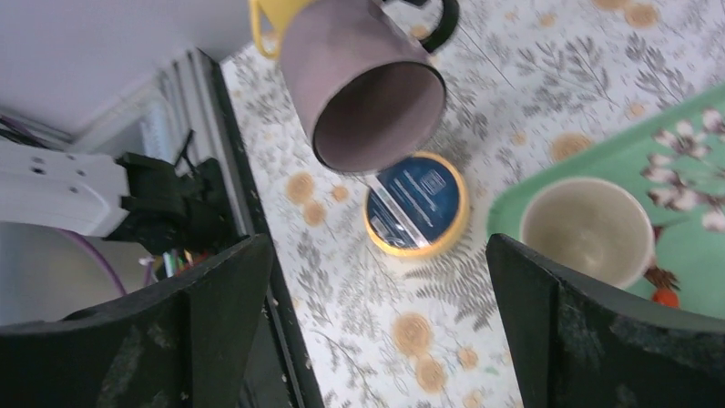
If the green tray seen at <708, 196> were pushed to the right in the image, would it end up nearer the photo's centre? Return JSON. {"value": "no"}
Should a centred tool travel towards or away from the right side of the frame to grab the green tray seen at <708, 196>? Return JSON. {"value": "towards"}
